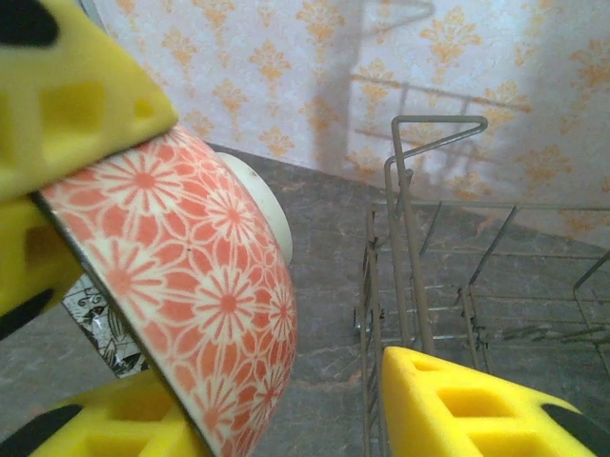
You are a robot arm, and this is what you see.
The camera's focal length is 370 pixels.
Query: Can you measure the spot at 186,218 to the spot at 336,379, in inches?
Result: I'd say 13.8 inches.
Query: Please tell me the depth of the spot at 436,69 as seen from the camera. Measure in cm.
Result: It's 40.8 centimetres away.
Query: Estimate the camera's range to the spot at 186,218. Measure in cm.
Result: The depth is 6.6 centimetres.
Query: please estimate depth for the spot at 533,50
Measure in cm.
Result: Close to 35.9 centimetres.
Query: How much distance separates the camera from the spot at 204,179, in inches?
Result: Close to 2.9 inches.
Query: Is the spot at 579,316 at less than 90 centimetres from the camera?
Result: yes
